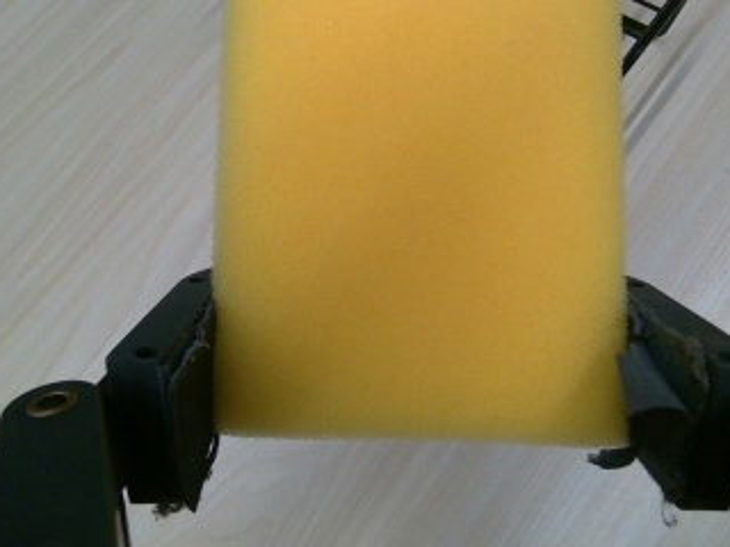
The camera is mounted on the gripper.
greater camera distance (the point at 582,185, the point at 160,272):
the point at 160,272
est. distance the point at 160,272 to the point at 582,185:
22.9 cm
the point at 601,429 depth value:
7.9 cm
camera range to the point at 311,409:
8.0 cm
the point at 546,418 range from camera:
7.9 cm
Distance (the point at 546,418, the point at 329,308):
3.9 cm
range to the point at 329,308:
8.0 cm
